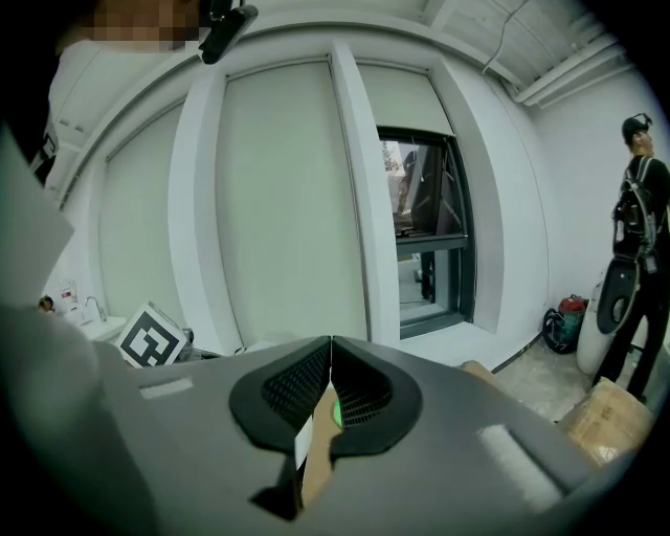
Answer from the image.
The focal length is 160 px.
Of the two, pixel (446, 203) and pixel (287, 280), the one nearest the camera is pixel (287, 280).
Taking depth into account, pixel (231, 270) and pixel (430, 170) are 1.613 meters apart.
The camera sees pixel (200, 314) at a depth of 0.668 meters.
